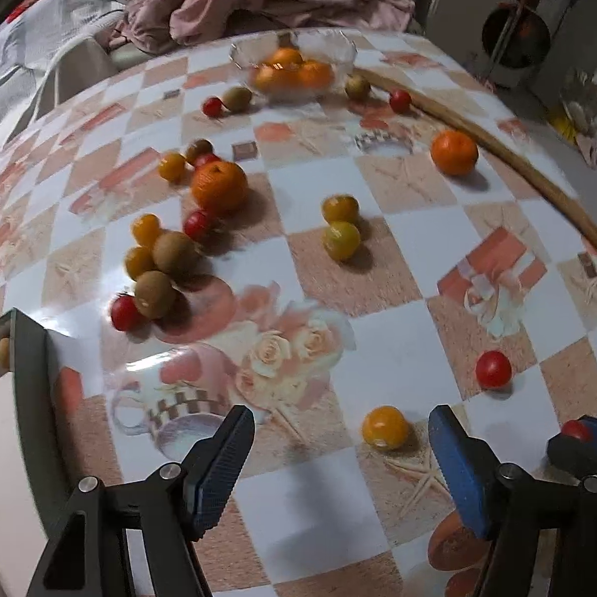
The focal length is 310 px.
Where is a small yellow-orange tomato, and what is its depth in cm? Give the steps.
Pixel: (385, 427)
Endpoints: (361, 436), (409, 422)
Span in pixels = sqrt((409 - 361)**2 + (436 - 422)**2) = 50 px
True span ~ 2.4 cm
Distance from the camera = focal length * true span / span in pixels = 310 * 2.4 / 50 = 14.9 cm
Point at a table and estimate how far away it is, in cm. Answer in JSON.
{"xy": [389, 308], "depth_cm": 17.1}
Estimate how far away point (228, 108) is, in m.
0.21
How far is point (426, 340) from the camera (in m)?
0.17
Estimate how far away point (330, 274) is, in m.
0.17
